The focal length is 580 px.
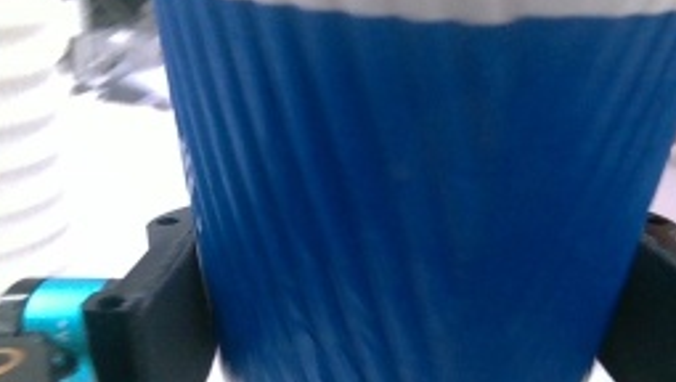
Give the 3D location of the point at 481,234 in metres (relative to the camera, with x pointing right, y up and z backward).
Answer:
(0.015, -0.005, -0.060)

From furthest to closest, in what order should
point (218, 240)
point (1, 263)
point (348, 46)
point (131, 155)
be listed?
point (131, 155) > point (1, 263) > point (218, 240) > point (348, 46)

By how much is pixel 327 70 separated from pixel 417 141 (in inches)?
0.42

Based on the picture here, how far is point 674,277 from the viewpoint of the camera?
0.252ft

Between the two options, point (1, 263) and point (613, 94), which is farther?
point (1, 263)

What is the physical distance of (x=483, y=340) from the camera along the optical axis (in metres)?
0.066

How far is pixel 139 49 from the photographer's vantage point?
10.673 feet

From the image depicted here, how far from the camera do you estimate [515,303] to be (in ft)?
0.212

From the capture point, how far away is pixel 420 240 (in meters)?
0.060

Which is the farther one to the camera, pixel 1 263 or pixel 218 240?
pixel 1 263

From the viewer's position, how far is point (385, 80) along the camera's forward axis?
5.3cm

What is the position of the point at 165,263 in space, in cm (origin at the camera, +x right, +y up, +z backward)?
(-2.4, -1.0, -8.1)

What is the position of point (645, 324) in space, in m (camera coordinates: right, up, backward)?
(0.045, -0.020, -0.082)

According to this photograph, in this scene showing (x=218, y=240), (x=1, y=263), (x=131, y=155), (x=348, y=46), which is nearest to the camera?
(x=348, y=46)

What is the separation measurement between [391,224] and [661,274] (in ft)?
0.149

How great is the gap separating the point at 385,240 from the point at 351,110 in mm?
14

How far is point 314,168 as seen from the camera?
59 millimetres

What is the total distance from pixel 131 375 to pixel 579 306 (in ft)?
0.187

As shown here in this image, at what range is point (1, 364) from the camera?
0.216ft

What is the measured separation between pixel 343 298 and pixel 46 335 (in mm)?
41

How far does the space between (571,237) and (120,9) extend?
3.907 metres

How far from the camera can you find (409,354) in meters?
0.067

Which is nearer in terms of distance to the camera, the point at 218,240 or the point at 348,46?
the point at 348,46
